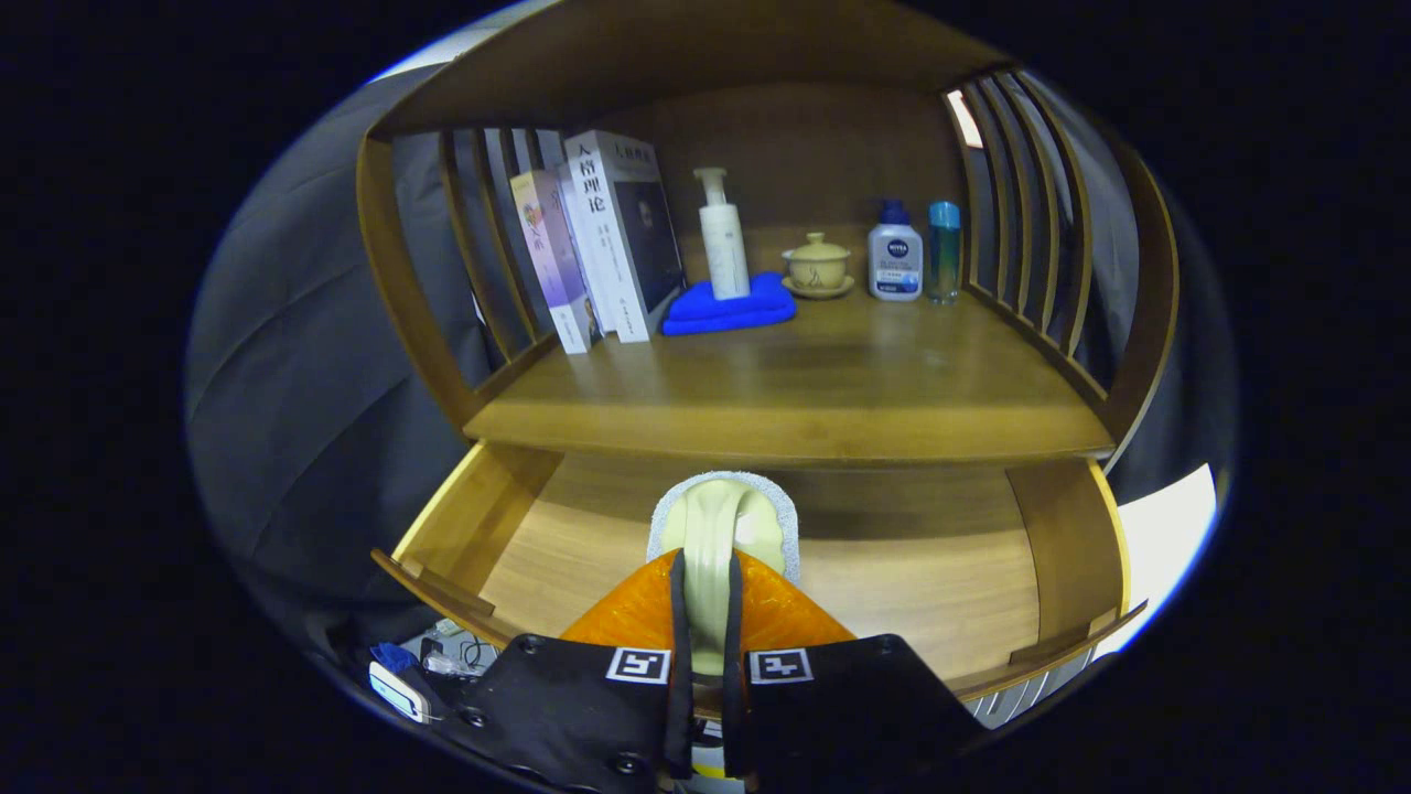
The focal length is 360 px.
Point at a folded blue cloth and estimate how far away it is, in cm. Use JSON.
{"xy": [726, 309], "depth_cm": 34.4}
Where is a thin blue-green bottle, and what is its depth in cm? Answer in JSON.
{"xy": [945, 250], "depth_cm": 29.3}
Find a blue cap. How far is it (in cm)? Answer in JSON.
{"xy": [893, 214], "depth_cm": 29.2}
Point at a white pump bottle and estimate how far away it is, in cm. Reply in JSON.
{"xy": [722, 237], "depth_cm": 34.3}
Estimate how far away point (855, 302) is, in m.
0.367
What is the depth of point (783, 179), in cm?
35.8
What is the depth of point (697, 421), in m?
0.231
